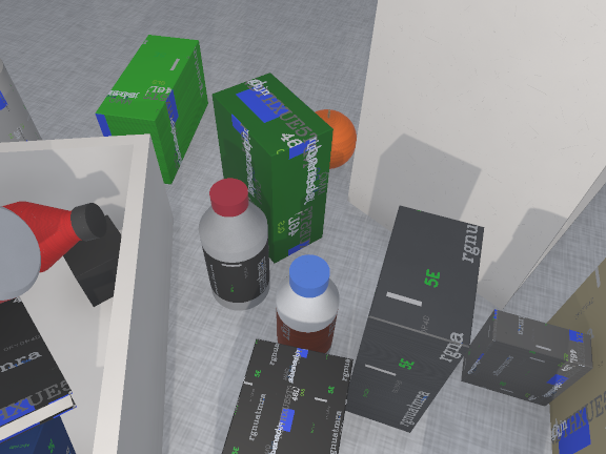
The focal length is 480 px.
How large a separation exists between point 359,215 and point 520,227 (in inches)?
7.33

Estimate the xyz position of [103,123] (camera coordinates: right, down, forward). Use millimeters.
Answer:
(-210, -109, 506)

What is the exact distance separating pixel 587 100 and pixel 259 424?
293 millimetres

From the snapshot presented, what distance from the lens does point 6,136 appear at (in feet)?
1.64

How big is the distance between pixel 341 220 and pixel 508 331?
0.23 meters

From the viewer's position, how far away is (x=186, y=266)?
49.4 centimetres

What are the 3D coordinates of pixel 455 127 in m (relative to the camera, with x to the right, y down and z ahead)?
(0.124, -0.081, 0.391)

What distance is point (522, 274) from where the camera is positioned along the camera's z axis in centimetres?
42.7

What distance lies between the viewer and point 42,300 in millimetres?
461

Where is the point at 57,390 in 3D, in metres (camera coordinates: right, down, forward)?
(-0.157, 0.105, 0.306)

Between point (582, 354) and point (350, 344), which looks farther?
point (350, 344)

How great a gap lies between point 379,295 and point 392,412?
137mm

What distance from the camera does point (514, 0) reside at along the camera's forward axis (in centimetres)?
30.4

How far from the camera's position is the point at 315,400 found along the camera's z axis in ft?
1.03

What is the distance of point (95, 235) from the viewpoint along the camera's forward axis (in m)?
0.40

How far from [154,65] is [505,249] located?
1.396 ft

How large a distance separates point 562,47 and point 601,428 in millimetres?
255

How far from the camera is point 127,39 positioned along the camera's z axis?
29.97 inches

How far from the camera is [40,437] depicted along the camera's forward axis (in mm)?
294
